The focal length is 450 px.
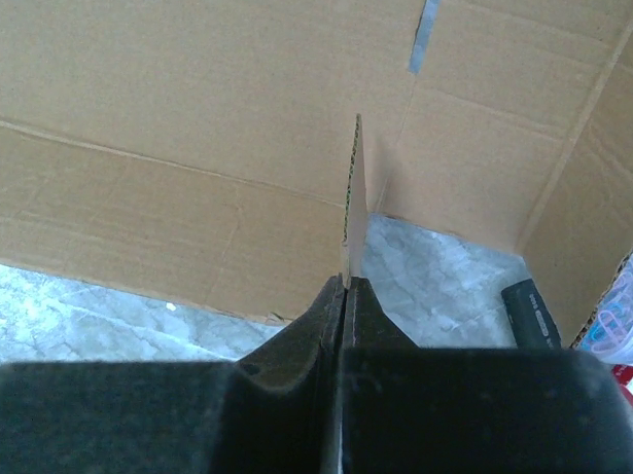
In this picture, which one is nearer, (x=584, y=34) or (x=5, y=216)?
(x=584, y=34)

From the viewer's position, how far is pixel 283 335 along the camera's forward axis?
0.315ft

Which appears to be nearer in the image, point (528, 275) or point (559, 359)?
point (559, 359)

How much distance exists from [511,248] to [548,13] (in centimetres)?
11.0

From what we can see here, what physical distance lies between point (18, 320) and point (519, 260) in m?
0.243

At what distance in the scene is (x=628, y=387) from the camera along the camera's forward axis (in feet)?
0.743

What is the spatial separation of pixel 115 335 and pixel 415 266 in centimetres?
14.5

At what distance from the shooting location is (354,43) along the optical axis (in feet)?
0.578

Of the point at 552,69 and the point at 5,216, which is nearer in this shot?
the point at 552,69

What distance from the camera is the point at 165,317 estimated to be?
0.699 ft

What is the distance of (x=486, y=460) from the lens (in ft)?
0.092

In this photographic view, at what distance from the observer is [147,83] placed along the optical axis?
19.6 cm

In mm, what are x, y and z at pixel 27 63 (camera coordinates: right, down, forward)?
(-119, -72, 197)

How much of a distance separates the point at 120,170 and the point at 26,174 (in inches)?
1.41

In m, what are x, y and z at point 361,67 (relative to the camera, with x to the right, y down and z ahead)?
(0.019, -0.069, 0.181)

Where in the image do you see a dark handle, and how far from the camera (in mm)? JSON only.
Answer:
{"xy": [534, 313], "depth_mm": 223}

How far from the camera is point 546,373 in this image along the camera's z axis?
0.102ft

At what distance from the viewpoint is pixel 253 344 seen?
0.713ft
